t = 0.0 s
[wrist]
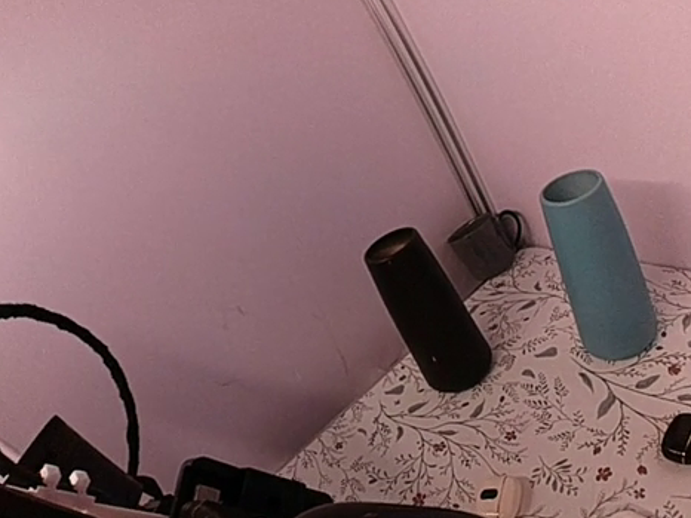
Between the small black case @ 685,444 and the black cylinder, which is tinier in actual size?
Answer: The small black case.
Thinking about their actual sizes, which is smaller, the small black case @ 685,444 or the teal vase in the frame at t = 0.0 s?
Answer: The small black case.
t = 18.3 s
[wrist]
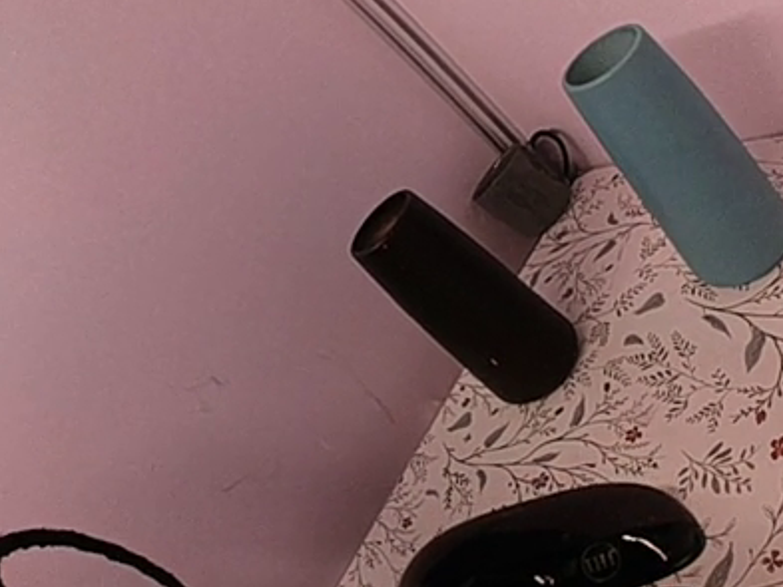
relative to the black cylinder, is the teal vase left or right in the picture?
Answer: Right.
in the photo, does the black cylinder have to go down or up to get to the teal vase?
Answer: Up.
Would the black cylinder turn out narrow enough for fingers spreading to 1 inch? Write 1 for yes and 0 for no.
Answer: 0
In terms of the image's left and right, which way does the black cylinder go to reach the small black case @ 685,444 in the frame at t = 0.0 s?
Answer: Right.
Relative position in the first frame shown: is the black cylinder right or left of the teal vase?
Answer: Left.
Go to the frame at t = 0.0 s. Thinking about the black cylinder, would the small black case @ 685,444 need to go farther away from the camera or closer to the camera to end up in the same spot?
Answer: Farther.
